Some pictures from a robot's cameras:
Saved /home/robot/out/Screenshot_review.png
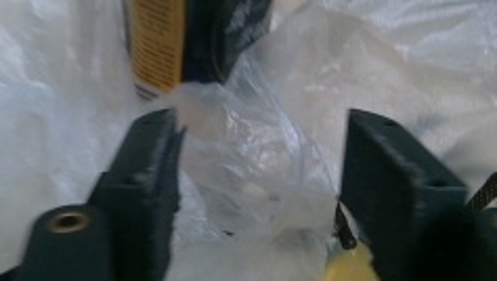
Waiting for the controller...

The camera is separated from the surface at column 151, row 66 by 0.146 metres.
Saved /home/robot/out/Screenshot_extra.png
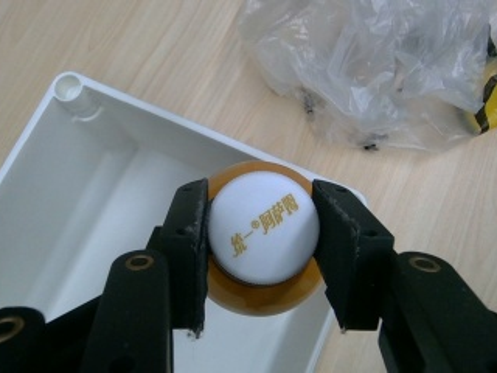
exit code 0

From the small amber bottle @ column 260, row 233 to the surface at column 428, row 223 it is 0.214 metres.
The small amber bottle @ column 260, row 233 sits 0.086 metres from the camera.
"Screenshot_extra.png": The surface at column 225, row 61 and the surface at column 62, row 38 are 0.148 metres apart.
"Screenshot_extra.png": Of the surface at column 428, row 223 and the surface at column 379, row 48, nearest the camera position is the surface at column 379, row 48.
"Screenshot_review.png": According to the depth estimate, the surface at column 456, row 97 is 0.203 metres from the camera.
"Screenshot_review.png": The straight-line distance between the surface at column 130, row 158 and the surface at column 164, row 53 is 0.063 metres.
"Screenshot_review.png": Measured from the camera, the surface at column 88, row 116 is 0.194 metres away.
